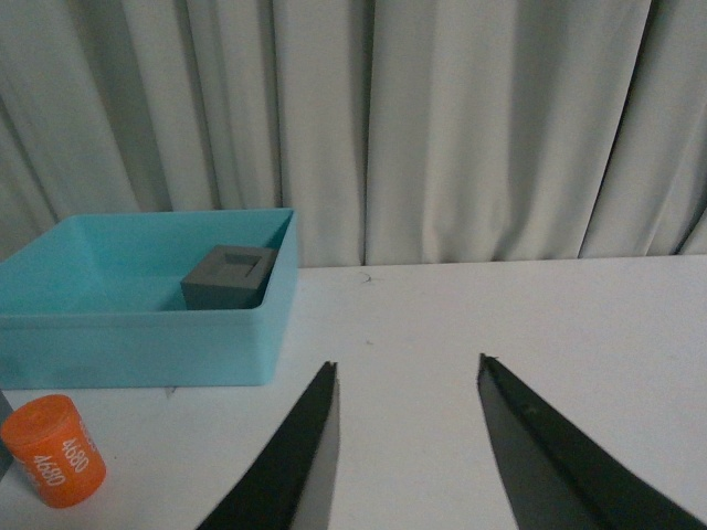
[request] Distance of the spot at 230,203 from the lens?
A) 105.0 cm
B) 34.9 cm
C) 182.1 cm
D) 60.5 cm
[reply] D)
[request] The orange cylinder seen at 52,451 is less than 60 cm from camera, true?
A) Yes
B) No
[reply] A)
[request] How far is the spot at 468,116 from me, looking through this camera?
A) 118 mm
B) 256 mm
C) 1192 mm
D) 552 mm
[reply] D)
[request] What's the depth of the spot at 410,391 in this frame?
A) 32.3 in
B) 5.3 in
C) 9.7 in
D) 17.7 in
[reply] D)
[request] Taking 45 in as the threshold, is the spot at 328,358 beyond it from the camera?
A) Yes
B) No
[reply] B)
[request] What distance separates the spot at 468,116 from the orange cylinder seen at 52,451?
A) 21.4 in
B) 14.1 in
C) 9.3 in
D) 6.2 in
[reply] A)
